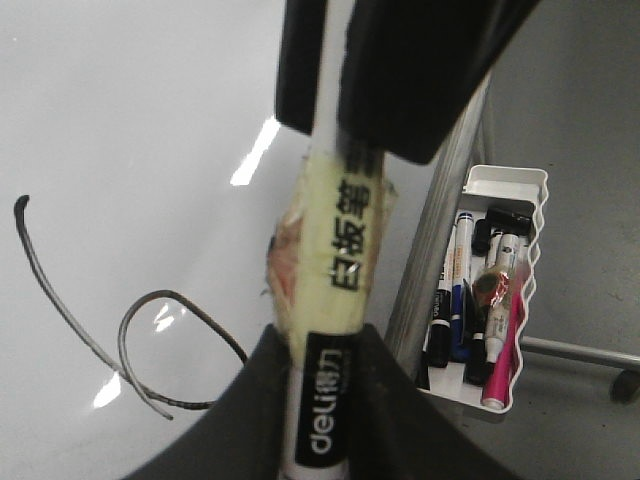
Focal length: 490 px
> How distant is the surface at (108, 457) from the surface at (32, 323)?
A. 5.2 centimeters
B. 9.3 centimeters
A.
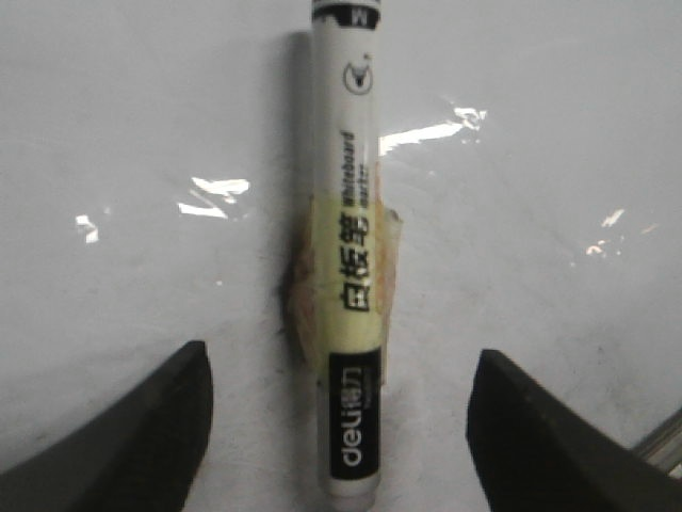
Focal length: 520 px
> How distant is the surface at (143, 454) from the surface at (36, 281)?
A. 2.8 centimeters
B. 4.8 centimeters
B.
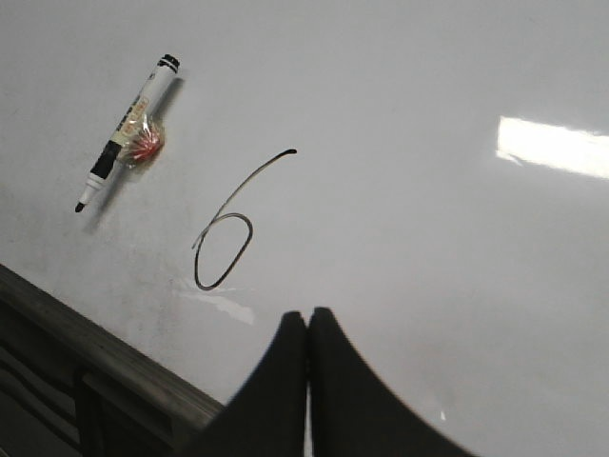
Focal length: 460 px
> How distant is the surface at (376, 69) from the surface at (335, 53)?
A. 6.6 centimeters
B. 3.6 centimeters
B.
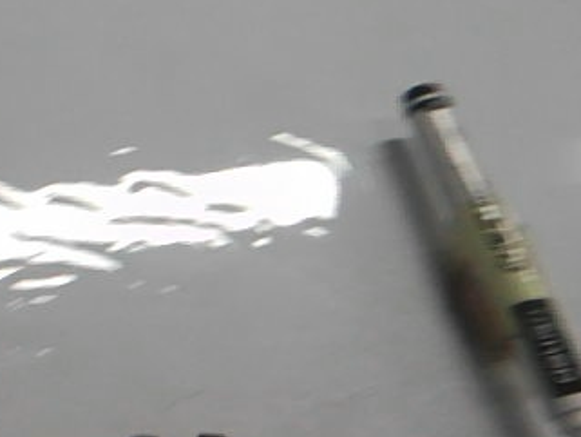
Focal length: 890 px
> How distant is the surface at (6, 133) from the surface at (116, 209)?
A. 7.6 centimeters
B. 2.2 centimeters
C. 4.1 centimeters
C.
